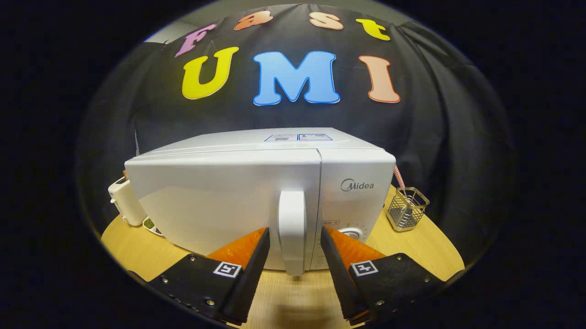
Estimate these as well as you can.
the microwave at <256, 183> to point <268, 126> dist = 0.49 meters
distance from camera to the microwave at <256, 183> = 0.11 meters
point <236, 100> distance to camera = 0.51 meters
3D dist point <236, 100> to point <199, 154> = 0.52 meters
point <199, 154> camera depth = 0.12 meters
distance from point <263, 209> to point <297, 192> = 0.04 meters
